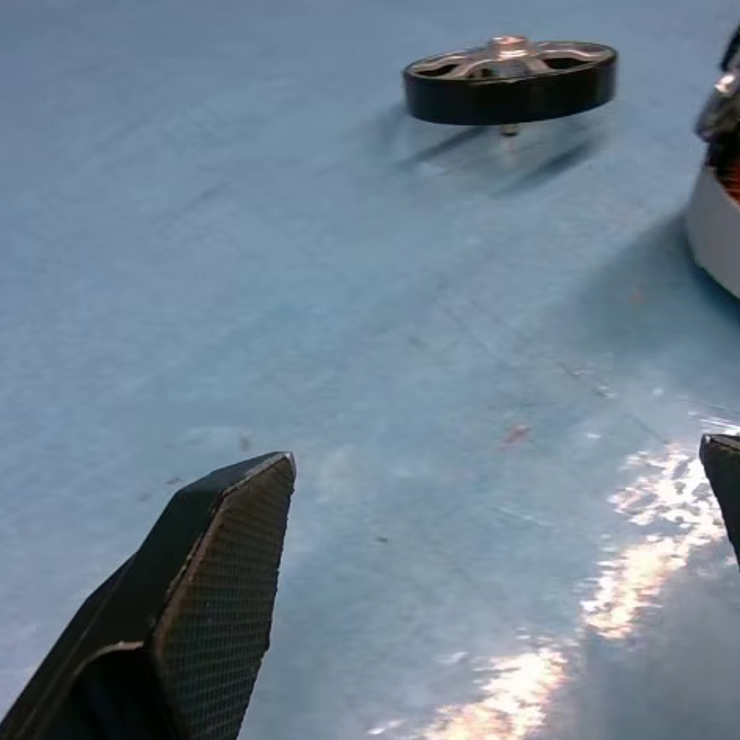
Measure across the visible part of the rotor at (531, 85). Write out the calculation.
Actual size ≈ 8.0 cm
Opposite edges: (403, 85), (615, 85)
Size in the image = 615 - 403 = 212 px
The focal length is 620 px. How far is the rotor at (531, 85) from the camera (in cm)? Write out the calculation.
Distance = focal length * actual size / size in the image = 620 * 8.0 / 212 = 23.4 cm
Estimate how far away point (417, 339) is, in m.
0.19
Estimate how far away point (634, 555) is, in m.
0.14
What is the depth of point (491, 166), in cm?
24.6
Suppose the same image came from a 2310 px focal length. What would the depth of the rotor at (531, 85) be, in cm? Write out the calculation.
Distance = focal length * actual size / size in the image = 2310 * 8.0 / 212 = 87.2 cm
